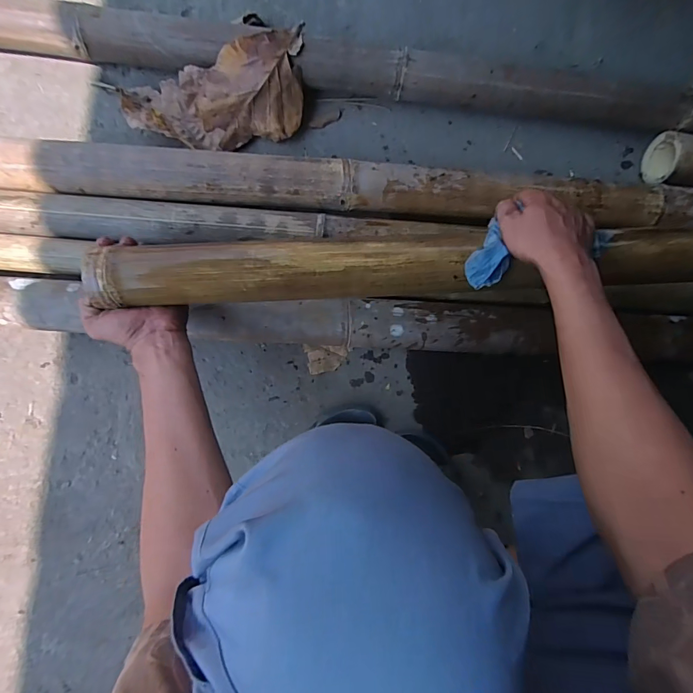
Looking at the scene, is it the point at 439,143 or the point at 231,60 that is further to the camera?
the point at 439,143

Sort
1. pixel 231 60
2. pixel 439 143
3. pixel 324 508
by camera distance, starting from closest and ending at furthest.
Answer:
pixel 324 508
pixel 231 60
pixel 439 143

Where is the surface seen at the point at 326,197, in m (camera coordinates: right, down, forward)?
(-0.030, -0.220, 0.593)

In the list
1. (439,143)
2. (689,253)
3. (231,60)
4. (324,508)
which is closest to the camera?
(324,508)

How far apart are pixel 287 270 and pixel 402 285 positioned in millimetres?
135

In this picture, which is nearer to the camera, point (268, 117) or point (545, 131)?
point (268, 117)

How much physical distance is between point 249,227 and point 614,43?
75.4cm

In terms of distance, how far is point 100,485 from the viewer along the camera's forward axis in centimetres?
61.1

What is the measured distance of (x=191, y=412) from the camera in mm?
444

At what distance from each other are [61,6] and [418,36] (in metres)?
0.551

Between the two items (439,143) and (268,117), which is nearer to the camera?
(268,117)

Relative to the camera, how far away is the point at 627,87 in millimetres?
670

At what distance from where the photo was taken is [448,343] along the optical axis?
600 mm

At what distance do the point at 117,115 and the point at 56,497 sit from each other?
1.939 feet

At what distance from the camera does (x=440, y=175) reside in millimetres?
597

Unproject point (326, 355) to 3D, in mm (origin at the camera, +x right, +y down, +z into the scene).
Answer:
(-32, 14, 644)

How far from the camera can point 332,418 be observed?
0.631 m

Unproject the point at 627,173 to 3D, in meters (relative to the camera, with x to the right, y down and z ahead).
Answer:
(0.511, -0.314, 0.732)

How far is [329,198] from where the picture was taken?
1.953ft

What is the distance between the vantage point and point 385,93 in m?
0.639

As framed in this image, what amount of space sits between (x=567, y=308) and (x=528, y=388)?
0.324 m

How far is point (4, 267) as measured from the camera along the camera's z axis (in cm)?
56.6

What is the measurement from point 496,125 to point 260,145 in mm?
407
